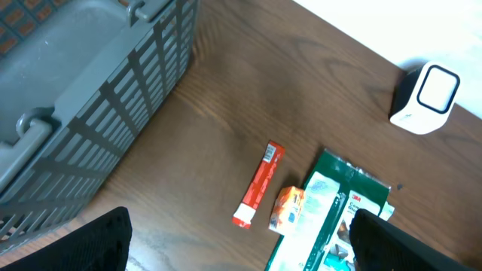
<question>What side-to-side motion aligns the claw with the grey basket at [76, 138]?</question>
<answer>144 mm left</answer>
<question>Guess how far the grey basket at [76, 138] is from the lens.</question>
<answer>210 mm</answer>
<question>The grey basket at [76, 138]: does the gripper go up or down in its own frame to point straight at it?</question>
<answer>down</answer>
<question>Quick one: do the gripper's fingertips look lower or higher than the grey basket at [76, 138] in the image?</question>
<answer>lower</answer>
